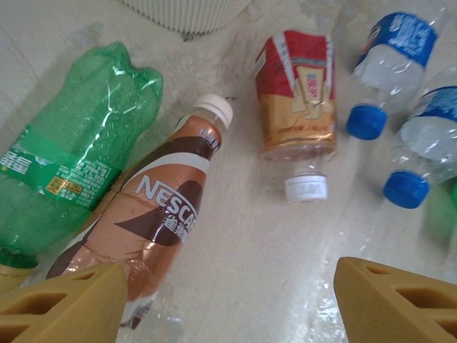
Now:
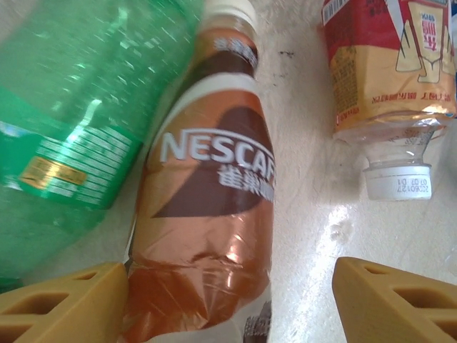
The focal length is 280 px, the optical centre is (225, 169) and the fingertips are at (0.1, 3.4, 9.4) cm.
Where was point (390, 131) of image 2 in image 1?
[292, 151]
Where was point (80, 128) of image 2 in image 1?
[80, 161]
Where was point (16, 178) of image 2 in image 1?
[43, 188]
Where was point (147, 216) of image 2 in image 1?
[110, 221]
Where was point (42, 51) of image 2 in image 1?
[61, 118]
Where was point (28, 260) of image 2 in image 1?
[45, 239]
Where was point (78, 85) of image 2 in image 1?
[81, 136]
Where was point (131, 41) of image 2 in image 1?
[115, 111]
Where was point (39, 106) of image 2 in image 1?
[58, 146]
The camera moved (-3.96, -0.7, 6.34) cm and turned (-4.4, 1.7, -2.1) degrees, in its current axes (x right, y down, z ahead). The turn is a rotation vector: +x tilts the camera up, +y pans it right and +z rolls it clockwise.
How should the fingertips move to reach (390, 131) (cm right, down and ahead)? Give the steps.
Same point in image 1: (292, 151)
Lens distortion: small
Corrected for the turn = (292, 151) rotated by (4.4, -1.7, 2.1) degrees = (285, 132)
Shift in x = 285 - 390 = -105 px
Pixels from centre = 285 - 225 = 60 px
Depth = (focal length · move right - pixels from centre · move ahead) / shift = (280 · (-3.96) - 60 · 6.34) / (-105) = (-1108.8 - 380.4) / (-105) = -1489.2 / (-105) = 14.2 cm
Right of the camera ≈ 8.5 cm
Down from the camera ≈ -2.0 cm
From the fingertips = (right, down, depth) - fingertips = (8.5, -2.0, 14.2) - (0.1, 3.4, 9.4) = (8.4, -5.4, 4.8) cm
Would closing now pinch that exact spot? no
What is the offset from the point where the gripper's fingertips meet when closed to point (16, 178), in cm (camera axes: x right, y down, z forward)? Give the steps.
Same point in image 1: (43, 188)
Lens distortion: small
Corrected for the turn = (43, 188) rotated by (4.4, -1.7, 2.1) degrees = (31, 160)
Shift in y = 160 - 178 = -18 px
Pixels from centre = 160 - 169 = -9 px
Depth = (focal length · move down - pixels from centre · move ahead) / shift = (280 · (-0.7) - (-9) · 6.34) / (-18) = (-196 - (-57.06)) / (-18) = -138.94 / (-18) = 7.7 cm
Right of the camera = (x - centre x) · depth / focal length = (16 - 225) · 7.7 / 280 = -5.7 cm
Down from the camera = (y - centre y) · depth / focal length = (178 - 169) · 7.7 / 280 = 0.2 cm
From the fingertips = (right, down, depth) - fingertips = (-5.7, 0.2, 7.7) - (0.1, 3.4, 9.4) = (-5.8, -3.2, -1.7) cm
Would closing now pinch that exact spot? no
